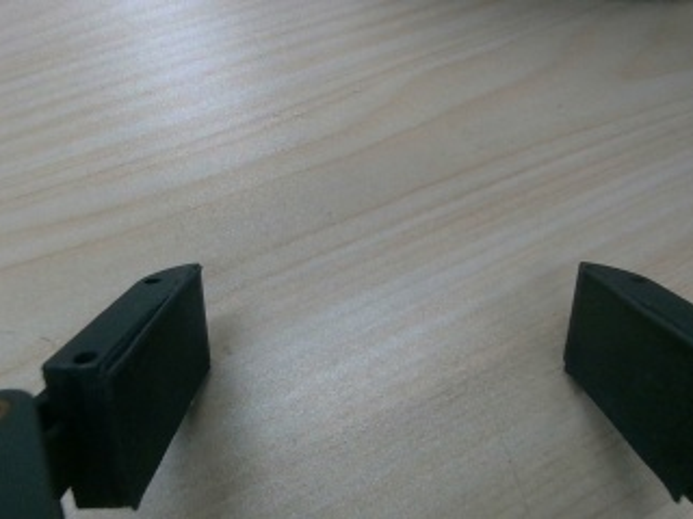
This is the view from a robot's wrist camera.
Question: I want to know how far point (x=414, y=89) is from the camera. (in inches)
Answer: 6.1in or so.

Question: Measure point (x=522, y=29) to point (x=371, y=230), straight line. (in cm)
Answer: roughly 10.7cm

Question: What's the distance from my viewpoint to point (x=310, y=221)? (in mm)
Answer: Close to 130mm.

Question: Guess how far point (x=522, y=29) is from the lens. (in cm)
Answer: I'd estimate 17.3cm.

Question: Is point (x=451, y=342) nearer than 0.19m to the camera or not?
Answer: Yes.

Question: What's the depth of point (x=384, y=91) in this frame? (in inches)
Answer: Estimated at 6.1in.

